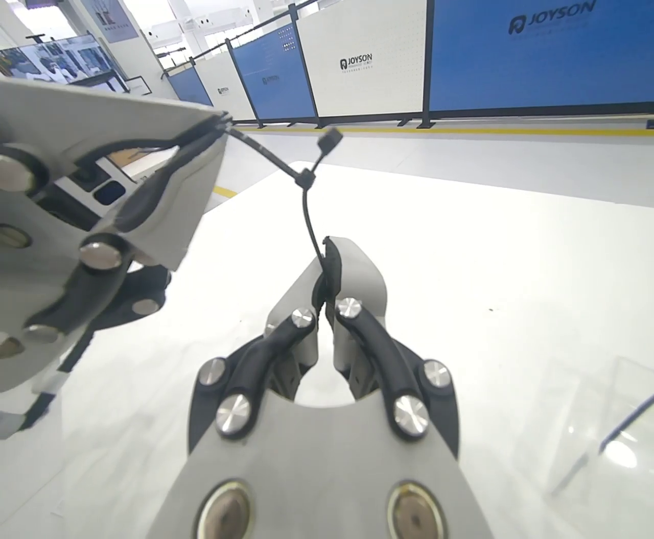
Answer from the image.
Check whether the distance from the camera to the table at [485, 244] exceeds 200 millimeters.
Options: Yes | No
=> Yes
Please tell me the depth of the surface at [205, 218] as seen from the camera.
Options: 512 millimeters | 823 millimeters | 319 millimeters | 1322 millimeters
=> 512 millimeters
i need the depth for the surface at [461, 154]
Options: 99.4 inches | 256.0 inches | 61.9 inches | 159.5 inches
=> 61.9 inches
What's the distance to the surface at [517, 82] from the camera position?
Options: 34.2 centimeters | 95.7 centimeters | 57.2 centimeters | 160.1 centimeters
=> 160.1 centimeters
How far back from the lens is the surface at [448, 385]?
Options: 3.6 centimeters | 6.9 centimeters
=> 6.9 centimeters
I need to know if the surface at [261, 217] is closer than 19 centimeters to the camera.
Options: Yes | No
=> No
